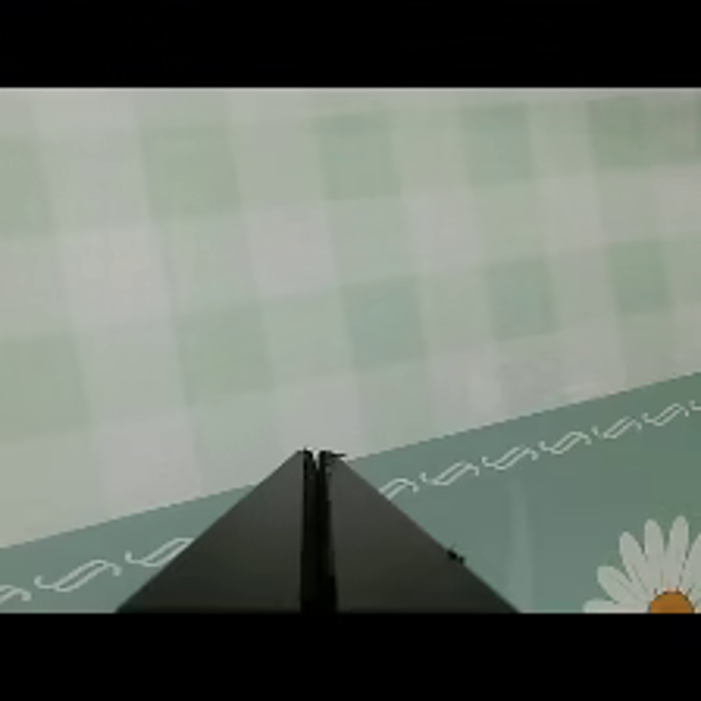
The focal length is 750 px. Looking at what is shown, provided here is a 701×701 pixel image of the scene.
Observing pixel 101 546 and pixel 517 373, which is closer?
pixel 101 546

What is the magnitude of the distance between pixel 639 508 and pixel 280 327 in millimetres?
227

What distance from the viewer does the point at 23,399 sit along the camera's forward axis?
29.6 cm

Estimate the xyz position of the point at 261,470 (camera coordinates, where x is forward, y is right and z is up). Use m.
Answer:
(0.331, -0.029, -0.048)

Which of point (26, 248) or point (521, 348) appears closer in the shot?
point (26, 248)

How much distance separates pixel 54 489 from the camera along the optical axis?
299 mm

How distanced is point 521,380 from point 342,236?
119 millimetres

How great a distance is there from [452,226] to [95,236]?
17.0 cm

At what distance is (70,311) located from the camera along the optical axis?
303 mm

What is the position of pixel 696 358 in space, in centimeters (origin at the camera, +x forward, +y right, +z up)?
(43.0, 21.2, 0.3)

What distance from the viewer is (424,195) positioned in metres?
0.37

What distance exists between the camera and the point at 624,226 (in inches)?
16.29

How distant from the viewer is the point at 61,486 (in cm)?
30.0

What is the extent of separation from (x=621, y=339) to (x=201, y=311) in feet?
0.76

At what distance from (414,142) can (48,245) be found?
17.8 centimetres

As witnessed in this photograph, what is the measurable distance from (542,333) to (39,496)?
0.25m

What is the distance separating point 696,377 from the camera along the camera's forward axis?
1.409 ft

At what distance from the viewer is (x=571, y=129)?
0.40m

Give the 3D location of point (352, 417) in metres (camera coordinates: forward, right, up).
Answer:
(0.348, 0.012, -0.025)

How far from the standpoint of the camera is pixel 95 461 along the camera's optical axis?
1.000 ft
